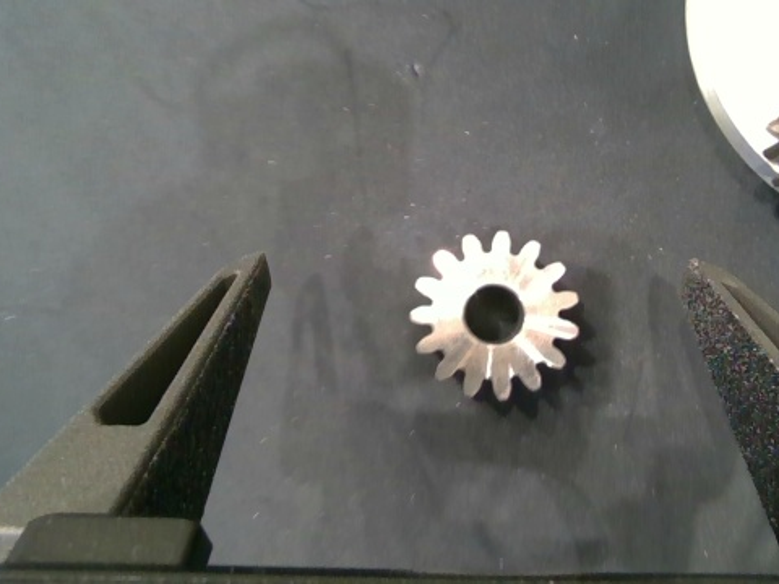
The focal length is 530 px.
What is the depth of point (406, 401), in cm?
15.8
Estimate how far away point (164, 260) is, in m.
0.17
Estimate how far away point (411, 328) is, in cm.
15.9
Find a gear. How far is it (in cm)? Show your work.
Location: (497, 302)
Edges: (491, 249), (498, 398)
Span in the image = sqrt((498 - 491)^2 + (398 - 249)^2) = 149 px
Actual span ≈ 3.8 cm
Depth = focal length * actual span / span in the image = 530 * 3.8 / 149 = 13.5 cm
